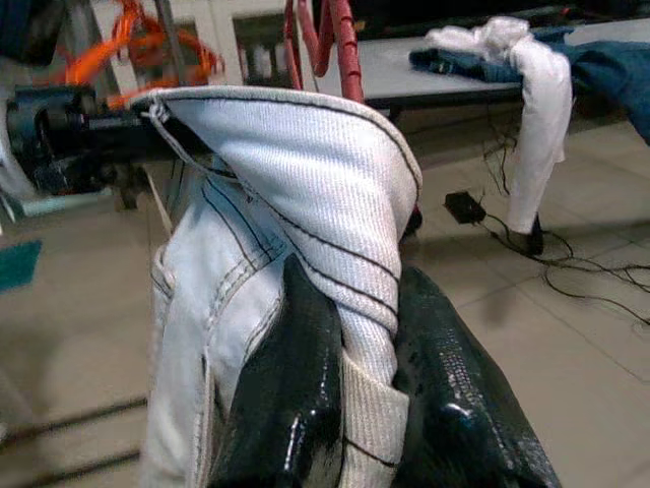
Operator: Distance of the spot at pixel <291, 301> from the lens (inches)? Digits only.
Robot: 2.6
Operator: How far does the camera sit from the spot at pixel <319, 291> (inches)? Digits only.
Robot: 2.7
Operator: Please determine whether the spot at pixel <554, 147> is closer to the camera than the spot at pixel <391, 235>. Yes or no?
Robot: no
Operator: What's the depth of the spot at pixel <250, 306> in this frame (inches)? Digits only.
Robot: 4.3
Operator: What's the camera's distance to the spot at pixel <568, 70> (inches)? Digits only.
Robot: 26.8
